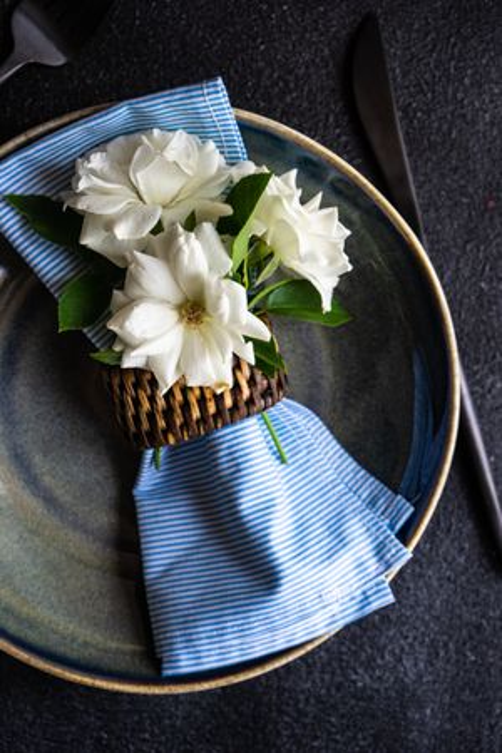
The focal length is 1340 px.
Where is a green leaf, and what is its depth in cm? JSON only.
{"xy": [243, 213], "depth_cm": 56.8}
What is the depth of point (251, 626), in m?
0.64
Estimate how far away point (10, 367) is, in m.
0.66
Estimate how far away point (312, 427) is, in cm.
65.5
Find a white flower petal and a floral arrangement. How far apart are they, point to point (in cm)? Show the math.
White flower petal: pixel (143, 322), depth ≈ 55.1 cm
Floral arrangement: pixel (191, 256), depth ≈ 54.3 cm
Difference in the image plane ≈ 3.3 cm
Depth difference = 55.1 − 54.3 = 0.8 cm
Straight-line distance = √(difference in the image plane² + depth difference²) = √(3.3² + 0.8²) = 3.4 cm
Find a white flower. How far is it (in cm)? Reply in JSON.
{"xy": [146, 188], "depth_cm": 56.1}
